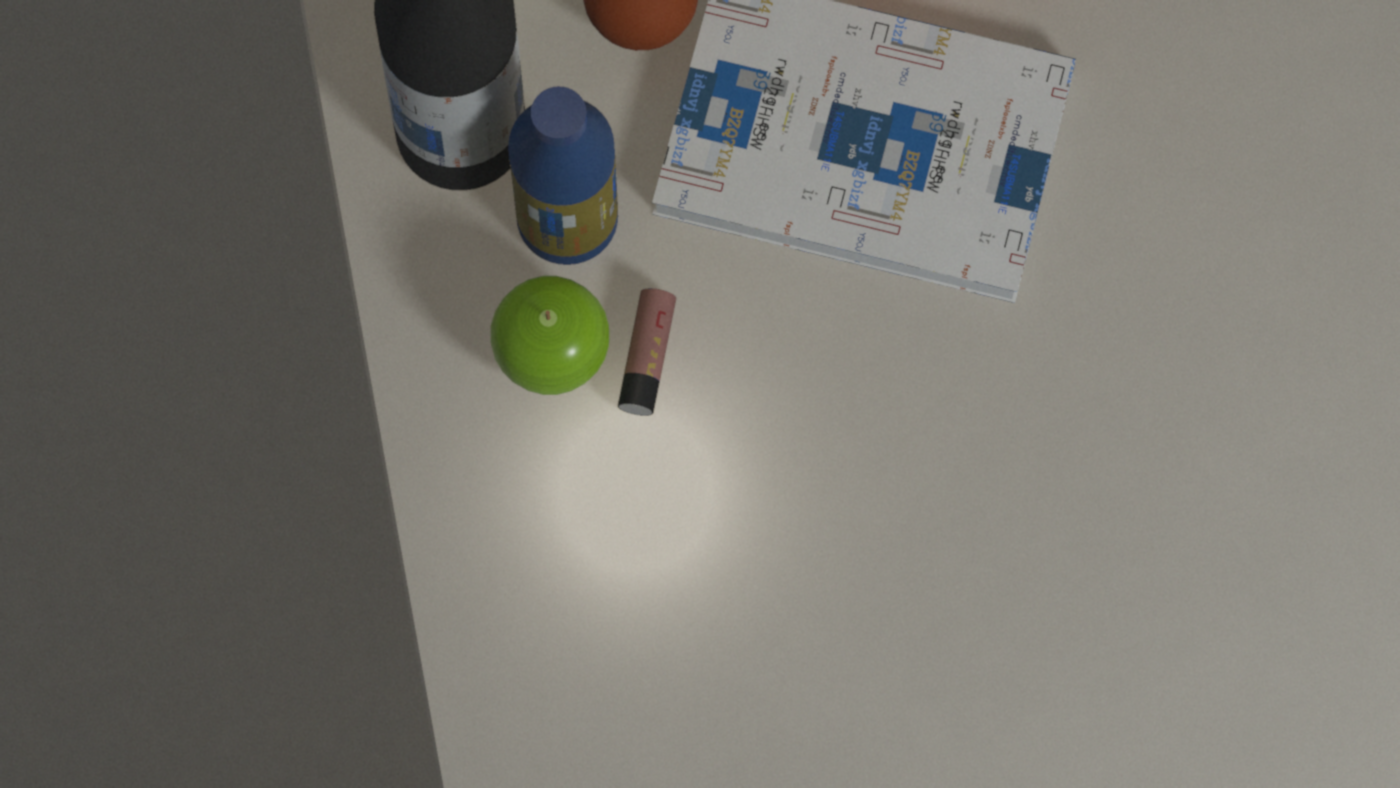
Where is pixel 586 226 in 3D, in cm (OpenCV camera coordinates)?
(-6.4, -9.4, 269.4)

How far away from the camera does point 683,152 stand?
2748mm

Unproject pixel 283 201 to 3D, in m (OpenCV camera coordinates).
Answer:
(-0.315, -0.146, 3.635)

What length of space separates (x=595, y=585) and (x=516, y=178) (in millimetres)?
234

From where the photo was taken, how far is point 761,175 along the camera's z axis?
108.02 inches

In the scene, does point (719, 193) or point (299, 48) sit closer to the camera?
point (719, 193)

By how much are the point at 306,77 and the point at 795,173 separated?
3.261 ft

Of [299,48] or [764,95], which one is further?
[299,48]

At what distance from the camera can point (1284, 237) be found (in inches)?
108.42

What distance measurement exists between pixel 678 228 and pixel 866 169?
11.3 cm

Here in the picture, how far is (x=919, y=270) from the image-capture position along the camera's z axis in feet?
8.976

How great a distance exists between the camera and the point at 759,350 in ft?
8.970

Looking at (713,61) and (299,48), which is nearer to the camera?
(713,61)

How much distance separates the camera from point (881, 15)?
2.773 metres

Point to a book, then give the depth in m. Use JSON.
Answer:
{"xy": [866, 140], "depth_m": 2.750}

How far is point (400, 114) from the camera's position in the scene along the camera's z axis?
268.3cm

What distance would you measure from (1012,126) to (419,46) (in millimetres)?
376

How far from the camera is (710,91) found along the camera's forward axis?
108.62 inches

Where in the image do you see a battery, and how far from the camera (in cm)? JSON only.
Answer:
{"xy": [647, 352], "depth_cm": 271.2}
